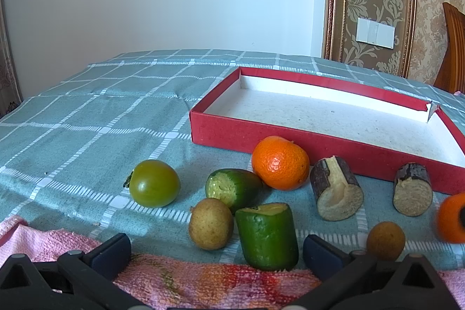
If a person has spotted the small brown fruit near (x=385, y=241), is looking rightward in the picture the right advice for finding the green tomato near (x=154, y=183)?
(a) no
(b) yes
a
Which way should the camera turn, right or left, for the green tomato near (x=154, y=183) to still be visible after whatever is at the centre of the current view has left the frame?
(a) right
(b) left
b
